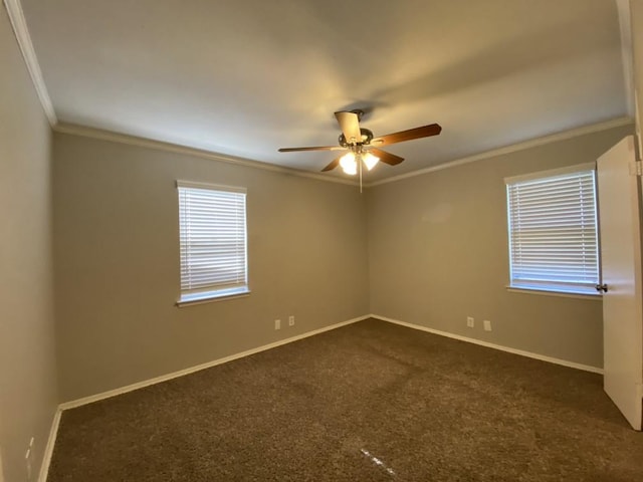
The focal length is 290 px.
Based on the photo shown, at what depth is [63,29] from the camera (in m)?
1.43

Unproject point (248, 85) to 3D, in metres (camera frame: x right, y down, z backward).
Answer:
(-0.49, -1.05, -1.96)

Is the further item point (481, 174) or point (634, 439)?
point (481, 174)

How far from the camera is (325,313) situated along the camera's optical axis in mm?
4430

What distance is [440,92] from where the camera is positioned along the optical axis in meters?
2.10

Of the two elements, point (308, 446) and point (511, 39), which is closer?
point (511, 39)

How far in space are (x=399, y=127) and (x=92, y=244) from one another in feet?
9.78

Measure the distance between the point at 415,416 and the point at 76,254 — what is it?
3.13 m

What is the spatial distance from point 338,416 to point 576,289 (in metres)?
2.73

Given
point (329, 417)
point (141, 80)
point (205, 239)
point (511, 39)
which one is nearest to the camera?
point (511, 39)

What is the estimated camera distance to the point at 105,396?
2.62 metres

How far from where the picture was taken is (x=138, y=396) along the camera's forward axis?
2.63m

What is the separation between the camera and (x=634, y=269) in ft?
6.60

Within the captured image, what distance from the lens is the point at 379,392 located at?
2.62 m

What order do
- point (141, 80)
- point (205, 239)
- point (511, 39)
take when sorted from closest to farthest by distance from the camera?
1. point (511, 39)
2. point (141, 80)
3. point (205, 239)

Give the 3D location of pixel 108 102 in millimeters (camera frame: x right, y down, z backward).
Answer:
(-1579, -1022, -2141)

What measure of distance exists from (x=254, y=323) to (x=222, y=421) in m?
1.45

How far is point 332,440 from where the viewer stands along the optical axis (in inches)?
78.8

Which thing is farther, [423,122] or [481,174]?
[481,174]

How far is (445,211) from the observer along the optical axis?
399 cm

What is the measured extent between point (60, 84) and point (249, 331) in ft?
9.40

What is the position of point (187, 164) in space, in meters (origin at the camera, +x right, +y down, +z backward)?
(-1.46, -0.84, -3.15)

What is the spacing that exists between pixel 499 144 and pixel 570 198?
2.96 ft
